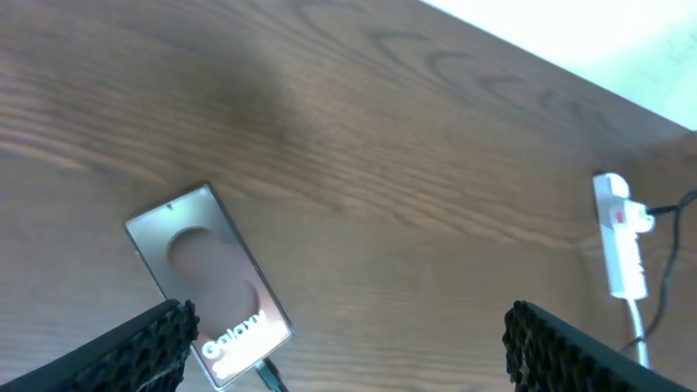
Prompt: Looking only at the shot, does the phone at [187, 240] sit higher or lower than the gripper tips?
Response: higher

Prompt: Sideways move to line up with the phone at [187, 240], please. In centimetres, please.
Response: left: 14.3 cm

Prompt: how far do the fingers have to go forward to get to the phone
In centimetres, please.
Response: ~18.9 cm

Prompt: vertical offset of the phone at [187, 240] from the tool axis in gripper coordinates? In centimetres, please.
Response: down: 9.8 cm

